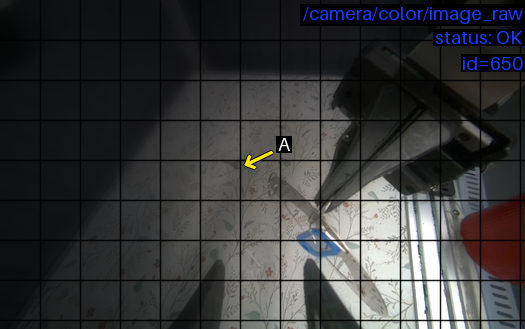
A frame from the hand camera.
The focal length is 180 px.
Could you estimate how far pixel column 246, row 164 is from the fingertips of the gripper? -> 0.386 m
